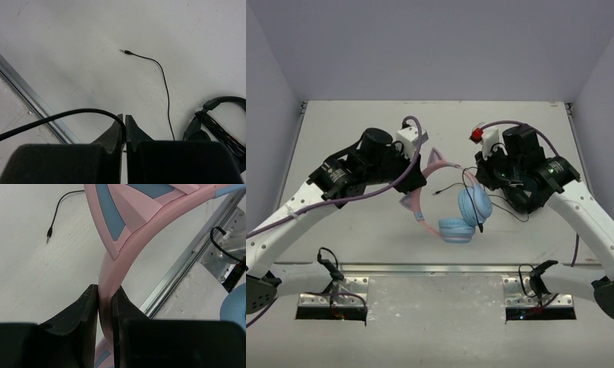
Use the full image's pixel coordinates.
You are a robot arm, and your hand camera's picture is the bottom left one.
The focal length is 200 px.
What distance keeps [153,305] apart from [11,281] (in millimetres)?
300

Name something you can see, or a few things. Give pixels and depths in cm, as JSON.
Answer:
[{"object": "pink headband", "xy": [111, 290], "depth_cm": 12.0}]

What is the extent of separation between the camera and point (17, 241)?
1.231ft

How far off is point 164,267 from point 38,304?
11.24 inches

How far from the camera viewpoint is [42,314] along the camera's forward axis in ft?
1.261

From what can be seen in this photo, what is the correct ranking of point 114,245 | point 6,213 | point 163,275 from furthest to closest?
point 163,275 > point 6,213 > point 114,245

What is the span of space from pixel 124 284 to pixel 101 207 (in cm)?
33.8

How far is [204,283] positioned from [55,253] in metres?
0.352

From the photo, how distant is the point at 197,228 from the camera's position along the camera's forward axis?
50.3 centimetres

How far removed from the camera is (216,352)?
33 mm

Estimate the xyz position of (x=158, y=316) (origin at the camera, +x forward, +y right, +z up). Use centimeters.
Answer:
(45.4, 7.8, -9.0)

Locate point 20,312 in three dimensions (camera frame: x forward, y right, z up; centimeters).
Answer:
(37.3, -19.6, -7.0)

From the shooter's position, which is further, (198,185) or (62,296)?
(62,296)

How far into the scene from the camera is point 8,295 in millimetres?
367

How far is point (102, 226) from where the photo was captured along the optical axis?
109 mm

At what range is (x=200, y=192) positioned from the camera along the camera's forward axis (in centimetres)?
9.3

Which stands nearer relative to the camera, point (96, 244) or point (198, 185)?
point (198, 185)

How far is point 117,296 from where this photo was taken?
115mm
